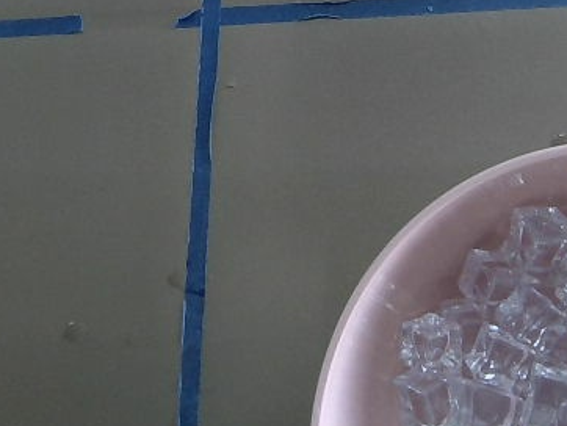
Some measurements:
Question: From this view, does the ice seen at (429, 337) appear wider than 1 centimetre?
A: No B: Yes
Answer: B

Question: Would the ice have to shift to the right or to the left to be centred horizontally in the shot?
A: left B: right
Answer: A

